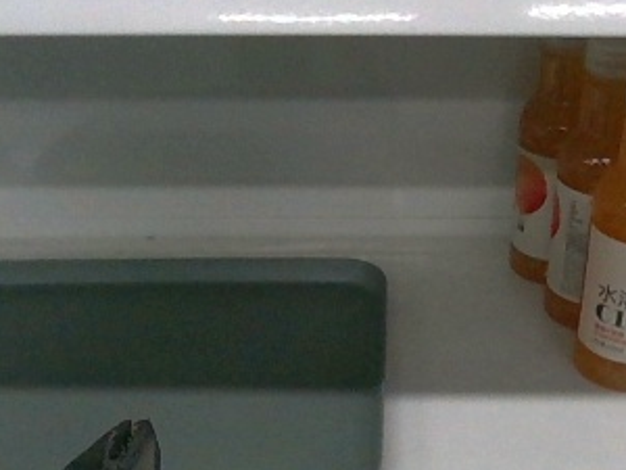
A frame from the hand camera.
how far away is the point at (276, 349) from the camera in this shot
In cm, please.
Approx. 55 cm
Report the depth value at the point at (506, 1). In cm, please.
Approx. 24 cm
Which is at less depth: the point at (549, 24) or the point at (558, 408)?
The point at (549, 24)
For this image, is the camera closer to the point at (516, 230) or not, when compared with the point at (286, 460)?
Nope
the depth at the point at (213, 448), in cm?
Approx. 47 cm
